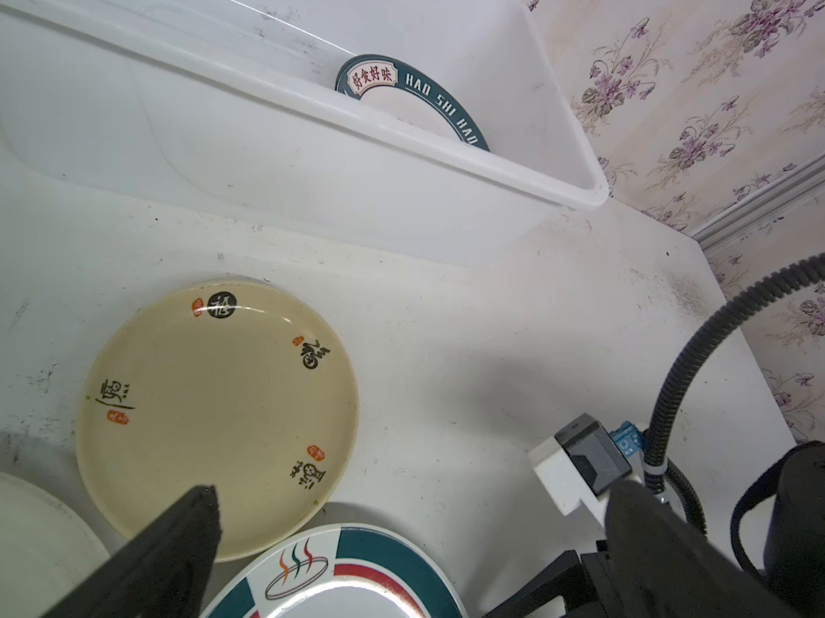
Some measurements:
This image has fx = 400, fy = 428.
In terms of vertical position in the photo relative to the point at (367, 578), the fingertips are further up.
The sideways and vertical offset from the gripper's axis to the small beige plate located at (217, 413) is 0.120 m to the left and 0.088 m down.
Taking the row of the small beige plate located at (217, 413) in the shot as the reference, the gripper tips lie below it.
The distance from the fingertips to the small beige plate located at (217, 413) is 0.189 m.
